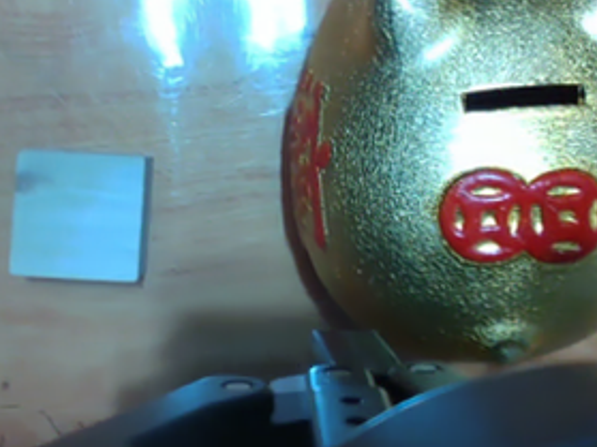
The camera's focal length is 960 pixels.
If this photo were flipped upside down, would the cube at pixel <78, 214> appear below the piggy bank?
no
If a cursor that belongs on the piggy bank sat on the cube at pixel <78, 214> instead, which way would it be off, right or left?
left
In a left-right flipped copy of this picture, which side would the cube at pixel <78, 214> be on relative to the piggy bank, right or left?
right
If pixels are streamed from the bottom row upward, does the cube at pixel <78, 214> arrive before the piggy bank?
yes
